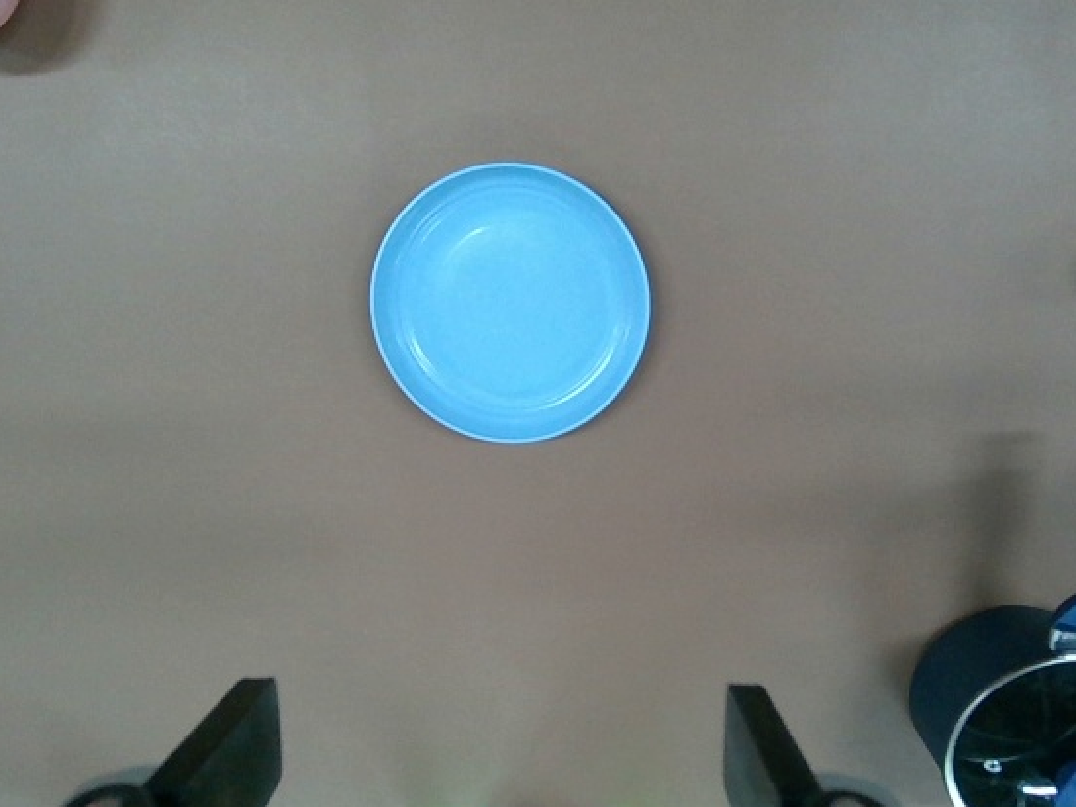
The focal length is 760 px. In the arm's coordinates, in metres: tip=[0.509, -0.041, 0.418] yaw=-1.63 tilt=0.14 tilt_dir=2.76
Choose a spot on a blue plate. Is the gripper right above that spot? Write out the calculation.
Blue plate: at (508, 277)
Where the gripper would land: (564, 368)
Error right in the picture ~ -0.039 m
Error up in the picture ~ 0.068 m
Picture right, in the arm's axes = (cos(yaw), sin(yaw)) = (cos(-1.63), sin(-1.63)) = (-0.059, -0.998)
Picture up, in the arm's axes = (-sin(yaw), cos(yaw)) = (0.998, -0.059)
Move = error right * picture right + error up * picture up = -0.039 * (-0.059, -0.998) + 0.068 * (0.998, -0.059) = (0.070, 0.035) m
Target = tip + move = (0.509, -0.041) + (0.070, 0.035) = (0.579, -0.006) m
Length of the move = sqrt(0.070**2 + 0.035**2) = 0.078 m
Lined up (within 0.02 m)? 0.078 >= 0.02, so no
